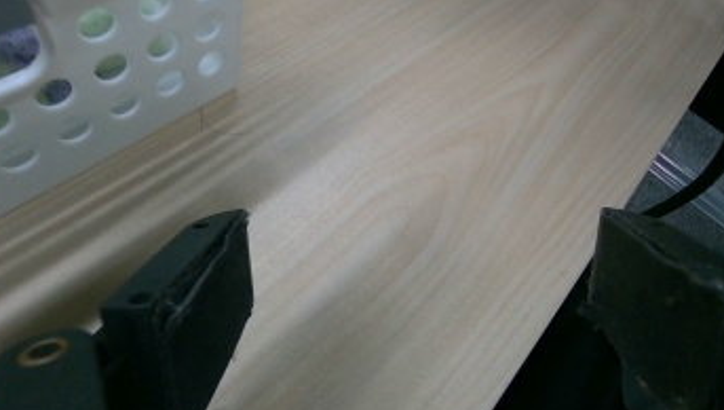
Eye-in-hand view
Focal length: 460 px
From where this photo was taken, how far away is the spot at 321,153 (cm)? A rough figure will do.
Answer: 17cm.
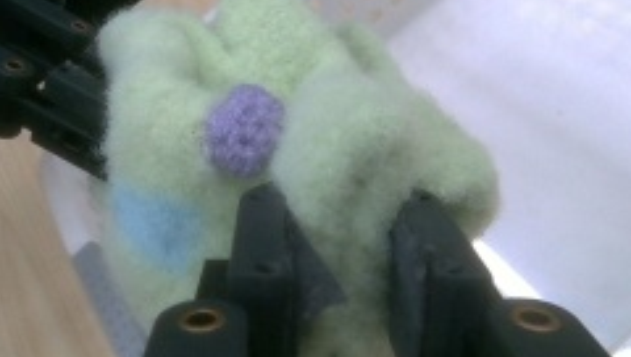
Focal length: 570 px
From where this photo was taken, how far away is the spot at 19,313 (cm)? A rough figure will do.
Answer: 31cm.
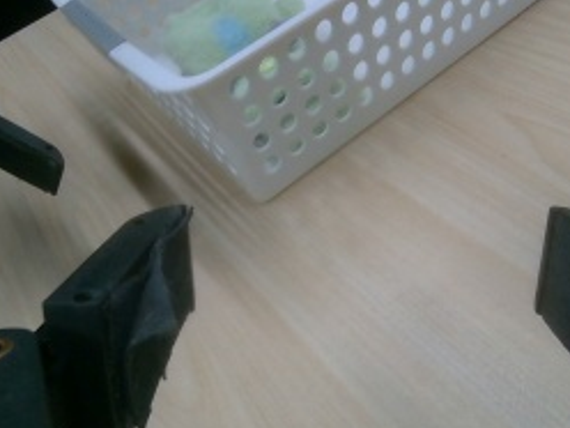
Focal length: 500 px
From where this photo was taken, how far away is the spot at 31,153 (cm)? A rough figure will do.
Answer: 24cm.
